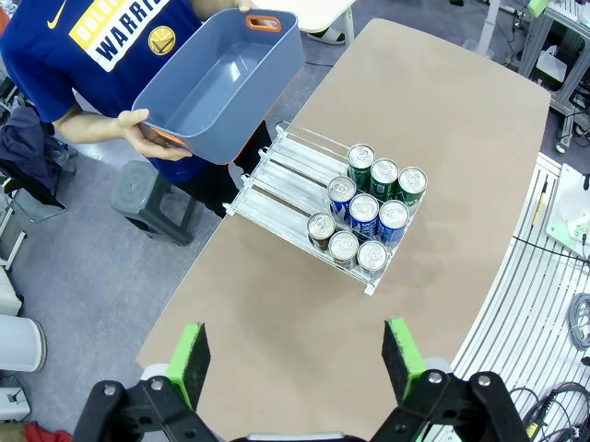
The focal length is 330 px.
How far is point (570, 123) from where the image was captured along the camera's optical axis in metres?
1.369

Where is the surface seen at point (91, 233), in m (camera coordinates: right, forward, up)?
(-1.355, 1.916, -0.065)

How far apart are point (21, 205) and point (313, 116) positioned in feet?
8.532

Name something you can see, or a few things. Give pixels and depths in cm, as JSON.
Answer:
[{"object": "bare dispenser rails", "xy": [295, 158], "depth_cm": 77.2}, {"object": "cans", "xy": [364, 212], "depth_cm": 56.0}, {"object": "empty blue-grey tub", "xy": [221, 78], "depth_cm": 58.7}]

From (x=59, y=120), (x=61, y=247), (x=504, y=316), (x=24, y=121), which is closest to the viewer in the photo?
(x=59, y=120)

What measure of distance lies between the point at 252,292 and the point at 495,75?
0.861 meters

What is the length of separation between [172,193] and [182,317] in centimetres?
127.3

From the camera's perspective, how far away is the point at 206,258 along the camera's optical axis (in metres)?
0.746

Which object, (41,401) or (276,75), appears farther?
(41,401)

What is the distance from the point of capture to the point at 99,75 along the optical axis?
0.499 meters

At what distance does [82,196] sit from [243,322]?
1.994 metres

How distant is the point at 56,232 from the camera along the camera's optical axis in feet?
6.525

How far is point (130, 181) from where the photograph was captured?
146.0 centimetres

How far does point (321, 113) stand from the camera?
0.802m

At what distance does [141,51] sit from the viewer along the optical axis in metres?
0.522

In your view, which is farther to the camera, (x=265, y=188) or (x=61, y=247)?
(x=61, y=247)

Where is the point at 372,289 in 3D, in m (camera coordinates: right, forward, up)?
(0.152, 0.636, -0.130)

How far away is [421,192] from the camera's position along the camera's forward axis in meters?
0.563
